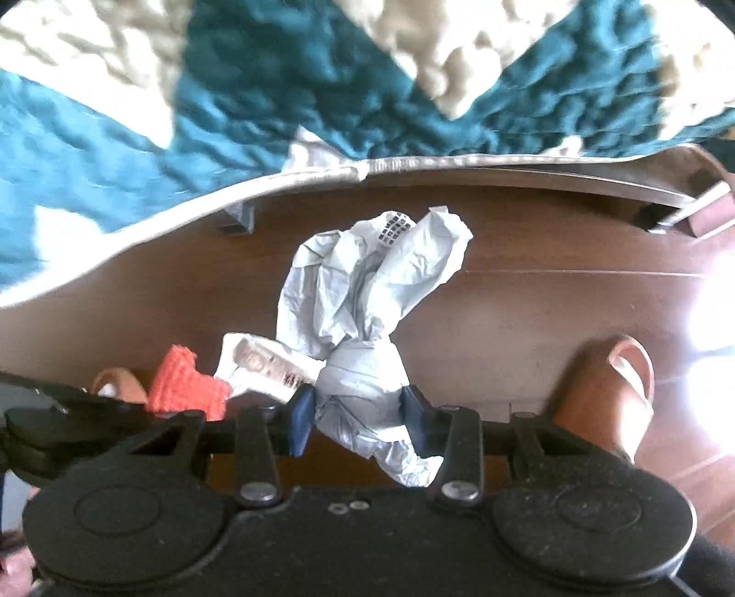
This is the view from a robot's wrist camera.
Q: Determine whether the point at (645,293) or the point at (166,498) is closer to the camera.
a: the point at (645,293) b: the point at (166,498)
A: b: the point at (166,498)
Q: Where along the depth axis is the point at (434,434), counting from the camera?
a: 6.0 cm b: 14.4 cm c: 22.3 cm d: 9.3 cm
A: d: 9.3 cm
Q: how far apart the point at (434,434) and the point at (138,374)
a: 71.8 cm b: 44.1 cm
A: b: 44.1 cm
